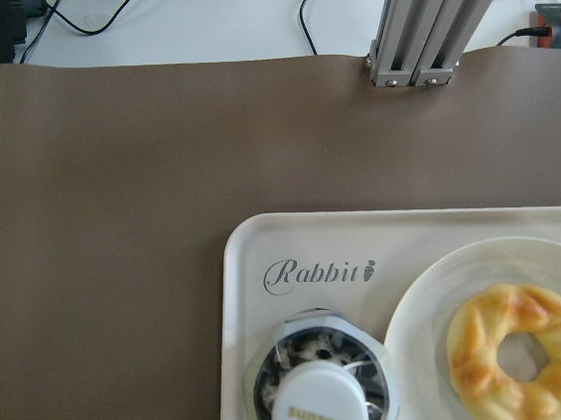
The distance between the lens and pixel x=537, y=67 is 381 mm.
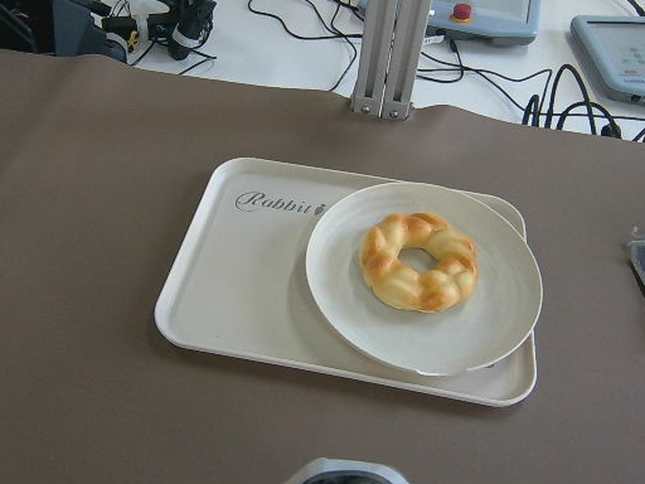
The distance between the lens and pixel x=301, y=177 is 596 mm.
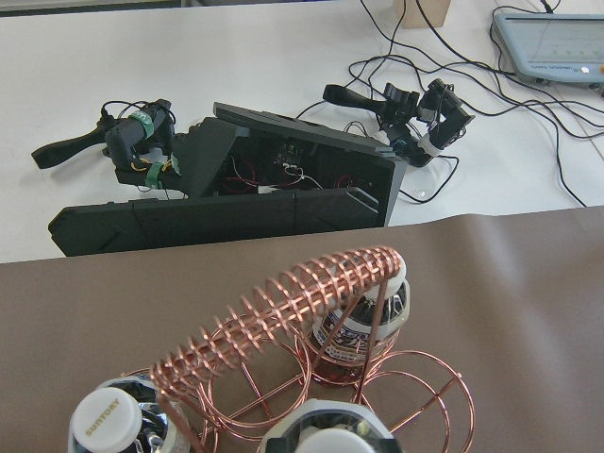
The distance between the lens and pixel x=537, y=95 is 861 mm.
